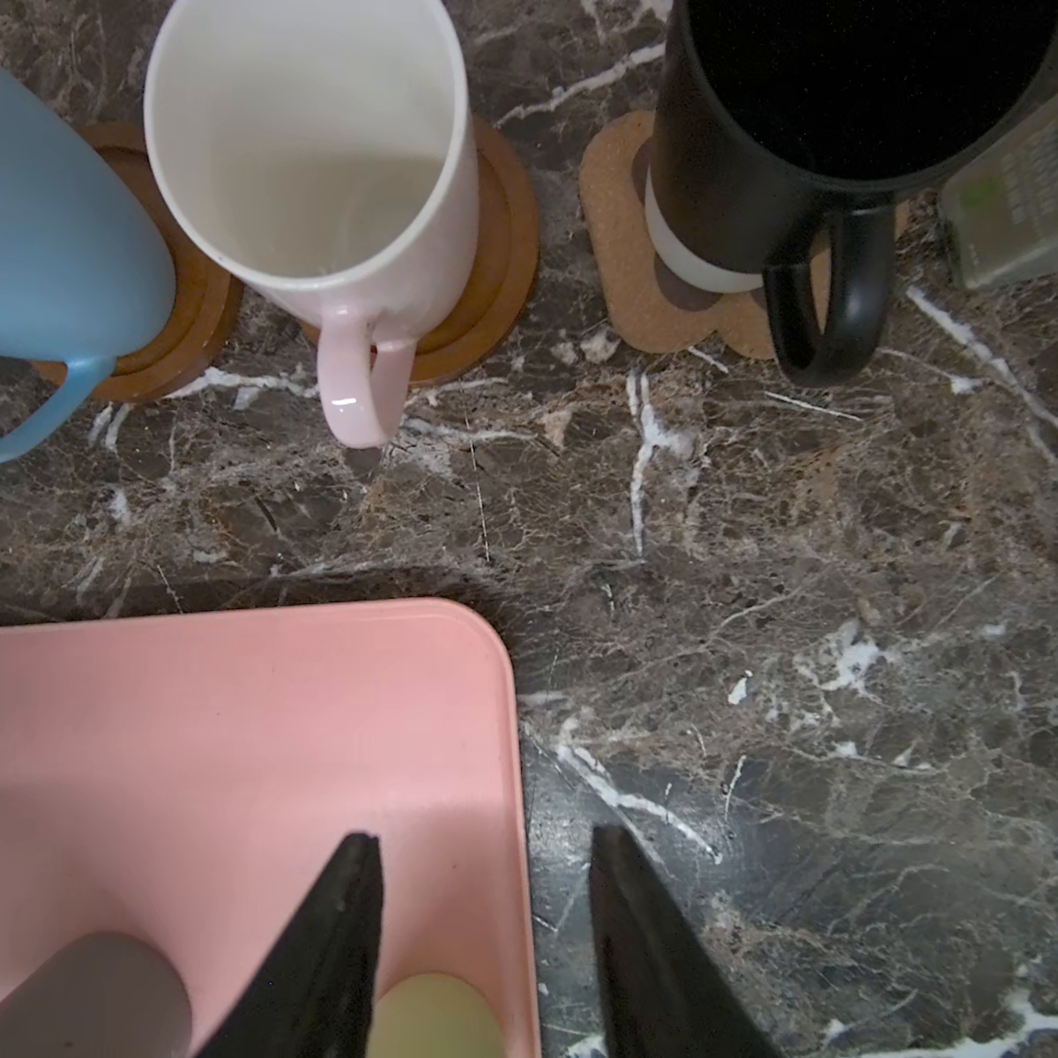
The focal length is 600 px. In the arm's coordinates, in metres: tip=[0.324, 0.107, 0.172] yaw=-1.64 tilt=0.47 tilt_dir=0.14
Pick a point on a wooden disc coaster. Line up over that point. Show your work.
Wooden disc coaster: at (179, 354)
Going straight down, the gripper lands at: (521, 647)
Offset right in the image ≈ -0.144 m
Offset up in the image ≈ 0.117 m
Image right, in the arm's axes = (cos(yaw), sin(yaw)) = (cos(-1.64), sin(-1.64)) = (-0.069, -0.998)
Image up, in the arm's axes = (-sin(yaw), cos(yaw)) = (0.998, -0.069)
Move = offset right × image right + offset up × image up = -0.144 × (-0.069, -0.998) + 0.117 × (0.998, -0.069) = (0.127, 0.136) m
New position = tip + move = (0.324, 0.107) + (0.127, 0.136) = (0.451, 0.243) m
Length of the move = √(0.127² + 0.136²) = 0.186 m
Lined up to begin with (within 0.02 m)? 0.186 ≥ 0.02, so no
